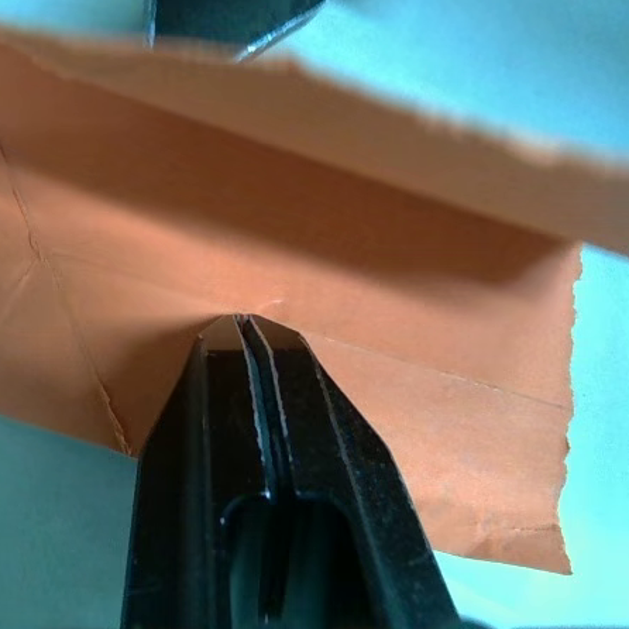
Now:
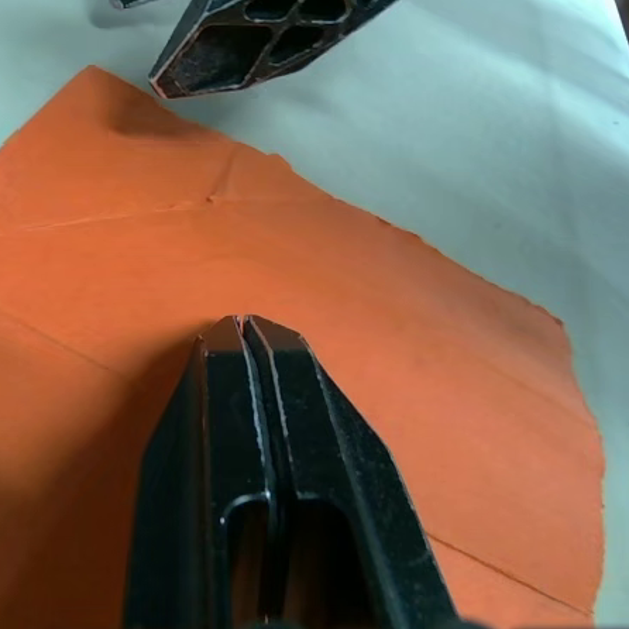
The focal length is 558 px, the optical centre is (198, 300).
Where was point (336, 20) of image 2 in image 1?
out of view
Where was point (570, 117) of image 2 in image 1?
out of view
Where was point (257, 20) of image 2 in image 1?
out of view
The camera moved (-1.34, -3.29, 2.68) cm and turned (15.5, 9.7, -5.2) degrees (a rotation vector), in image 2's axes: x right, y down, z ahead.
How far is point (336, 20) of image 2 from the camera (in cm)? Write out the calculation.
In image 1: out of view, so can't triangulate
Depth by eye ≈ 10.3 cm
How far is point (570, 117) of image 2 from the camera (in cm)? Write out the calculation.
In image 1: out of view, so can't triangulate
Depth by eye ≈ 20.8 cm
